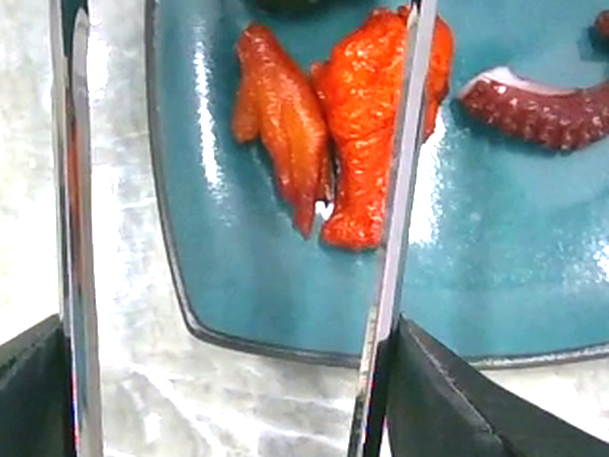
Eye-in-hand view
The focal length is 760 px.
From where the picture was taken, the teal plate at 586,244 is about 23.2 cm away.
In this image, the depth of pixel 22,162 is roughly 25.3 cm.
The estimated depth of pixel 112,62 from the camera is 25.5 cm.
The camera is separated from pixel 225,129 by 23.5 cm.
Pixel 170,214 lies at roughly 23.0 cm from the camera.
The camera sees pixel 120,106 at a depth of 25.4 cm.
